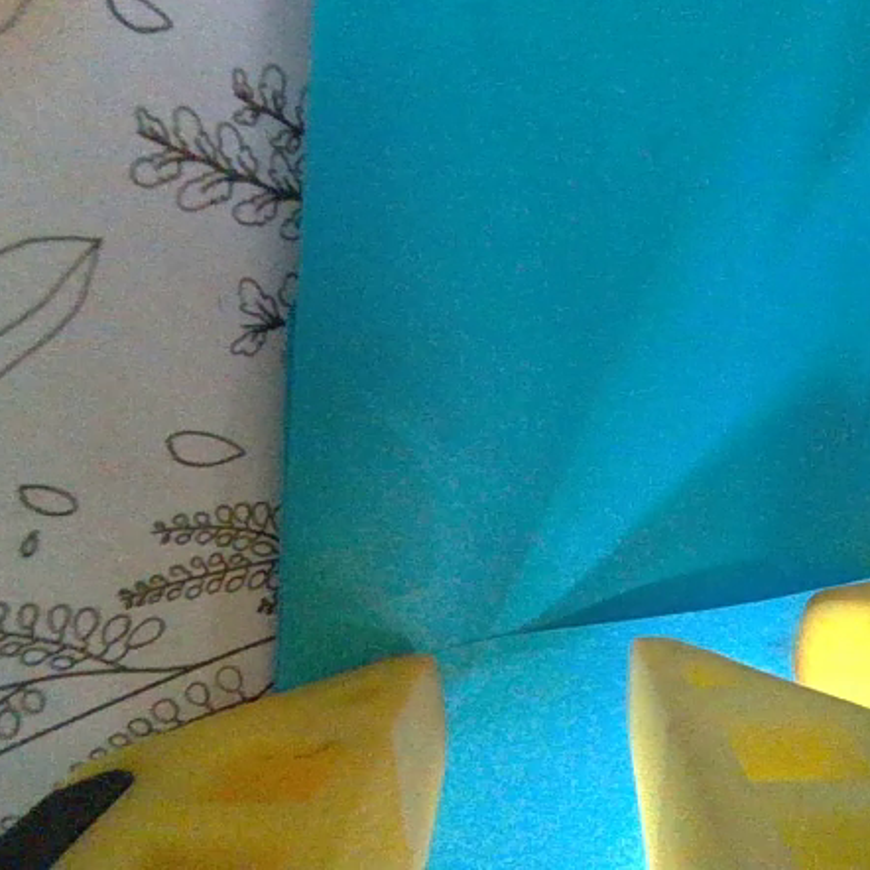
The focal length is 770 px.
TCP to the cyan-blue paper near (601,142) along tool axis ... 0.025 m
lateral and vertical end effector move to the cyan-blue paper near (601,142) ... 0.008 m right, 0.060 m up
